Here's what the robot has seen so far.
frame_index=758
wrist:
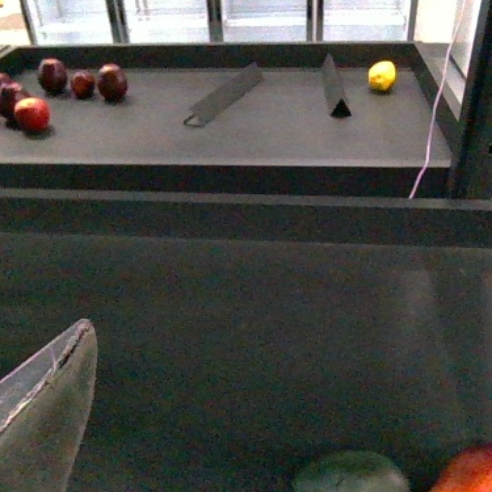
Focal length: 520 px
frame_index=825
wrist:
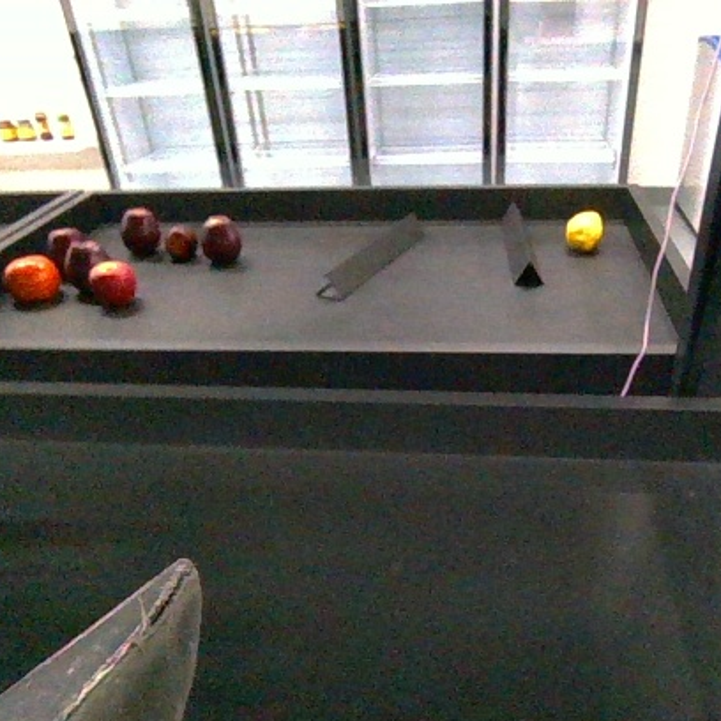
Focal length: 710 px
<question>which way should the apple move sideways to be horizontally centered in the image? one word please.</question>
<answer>Right</answer>
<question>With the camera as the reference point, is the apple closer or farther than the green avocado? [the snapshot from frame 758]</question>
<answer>Farther</answer>
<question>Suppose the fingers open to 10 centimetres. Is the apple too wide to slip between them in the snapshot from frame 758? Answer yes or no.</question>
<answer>No</answer>
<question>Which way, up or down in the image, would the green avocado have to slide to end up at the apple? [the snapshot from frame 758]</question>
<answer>Up</answer>
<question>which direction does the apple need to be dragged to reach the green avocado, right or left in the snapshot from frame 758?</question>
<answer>Right</answer>
